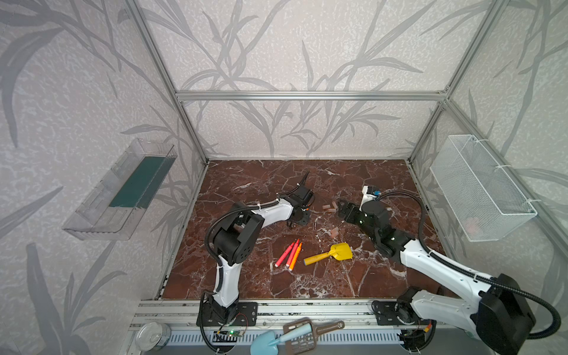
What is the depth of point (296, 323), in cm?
74.0
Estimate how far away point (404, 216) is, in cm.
100.5
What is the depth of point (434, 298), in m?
0.595
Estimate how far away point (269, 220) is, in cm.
60.9
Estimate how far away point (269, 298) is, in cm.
79.2
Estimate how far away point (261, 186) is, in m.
1.124
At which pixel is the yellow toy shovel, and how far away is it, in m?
(341, 251), 0.898 m
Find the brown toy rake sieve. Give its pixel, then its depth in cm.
(290, 325), 72.9 cm
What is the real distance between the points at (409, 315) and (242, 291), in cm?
56.0
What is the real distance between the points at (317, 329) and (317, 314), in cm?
7.1
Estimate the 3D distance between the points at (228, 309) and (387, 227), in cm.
52.6
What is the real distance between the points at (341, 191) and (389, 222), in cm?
48.2
